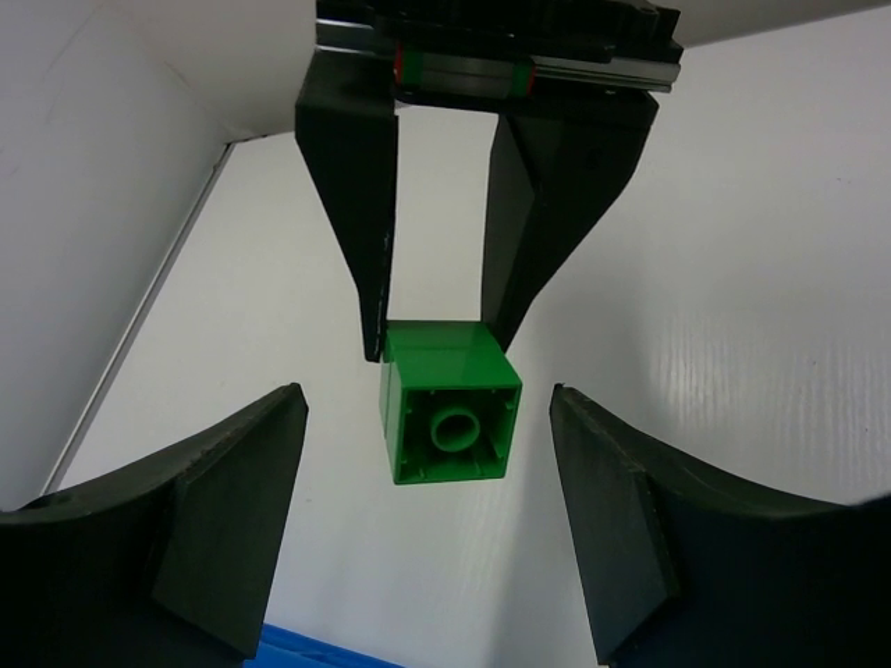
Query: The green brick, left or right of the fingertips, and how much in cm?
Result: 0.7 cm right.
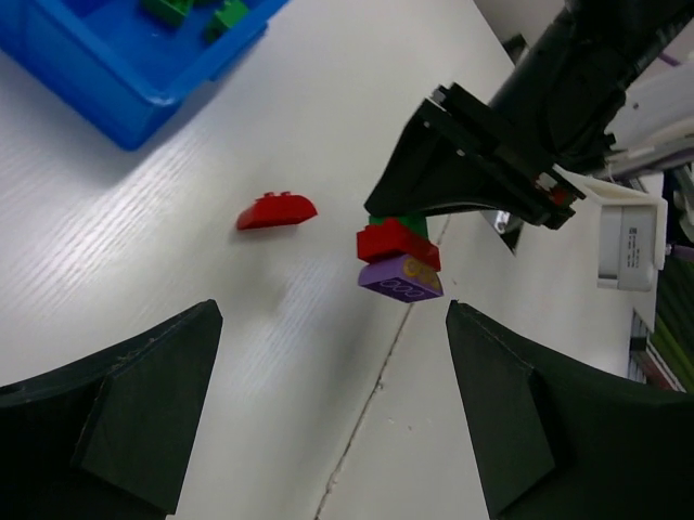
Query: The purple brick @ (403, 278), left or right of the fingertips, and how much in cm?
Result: 4.1 cm right.
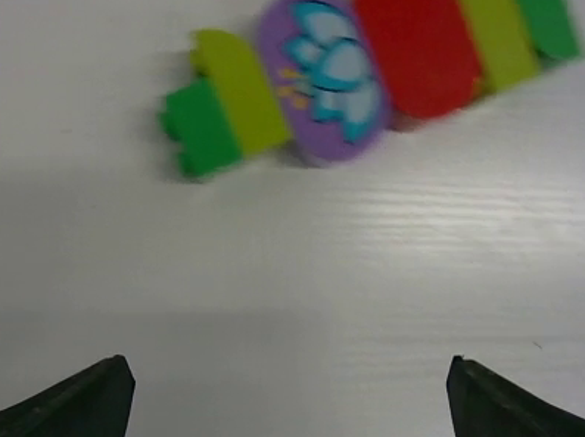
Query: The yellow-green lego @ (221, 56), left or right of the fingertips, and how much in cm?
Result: 2.5 cm left.
